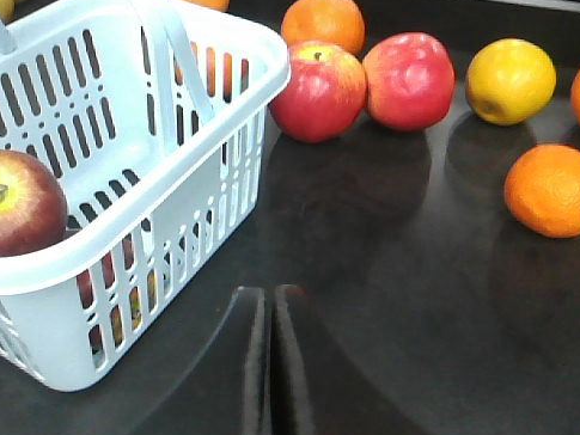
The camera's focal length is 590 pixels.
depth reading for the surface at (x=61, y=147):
465 millimetres
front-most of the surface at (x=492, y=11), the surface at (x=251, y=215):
the surface at (x=251, y=215)
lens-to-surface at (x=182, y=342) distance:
404 millimetres
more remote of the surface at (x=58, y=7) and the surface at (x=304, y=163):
the surface at (x=304, y=163)
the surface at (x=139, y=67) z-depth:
490 millimetres
